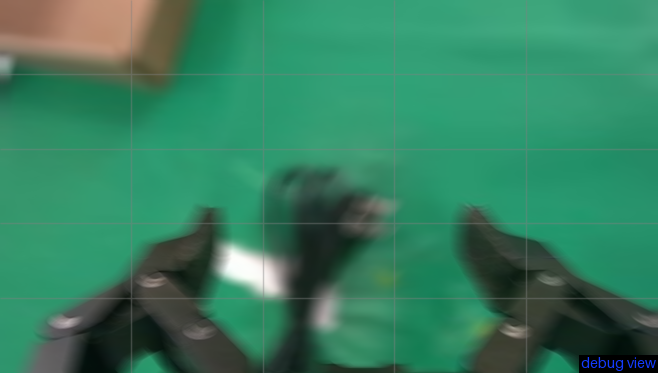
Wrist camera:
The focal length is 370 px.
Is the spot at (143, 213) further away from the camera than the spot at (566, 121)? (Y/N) Y
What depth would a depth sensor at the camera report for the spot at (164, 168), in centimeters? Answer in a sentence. The spot at (164, 168) sits about 34.3 centimeters away.
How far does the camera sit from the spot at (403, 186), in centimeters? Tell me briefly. 30.1 centimeters, roughly.
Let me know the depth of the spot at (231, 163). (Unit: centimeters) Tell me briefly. About 33.2 centimeters.
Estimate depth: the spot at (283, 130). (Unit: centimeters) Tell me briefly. Around 33.0 centimeters.
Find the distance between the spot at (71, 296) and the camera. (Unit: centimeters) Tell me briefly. Somewhere near 32.9 centimeters.
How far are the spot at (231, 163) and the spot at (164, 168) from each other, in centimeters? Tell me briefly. 6.7 centimeters or so.
